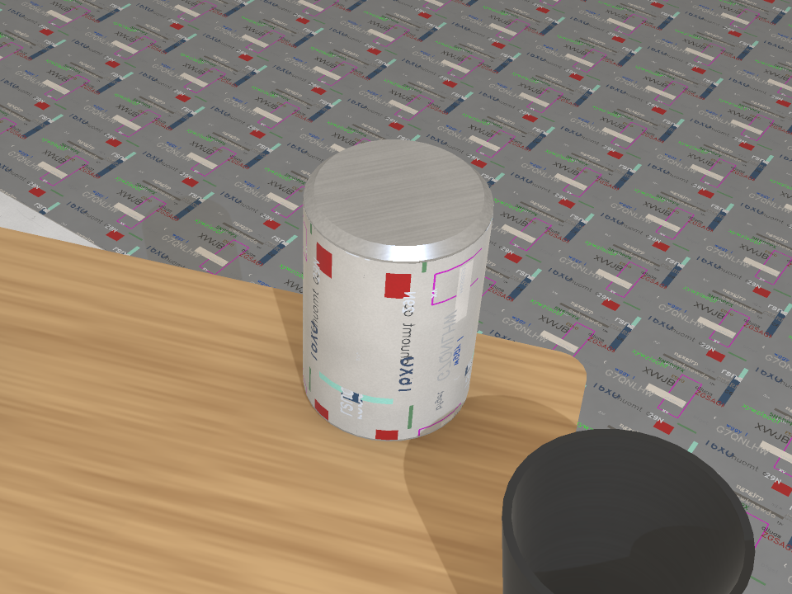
In the real world, the longest dimension of the can is about 13 cm.
Measured from the camera, the can is 46 cm away.
The real-world width of the can is close to 7 cm.
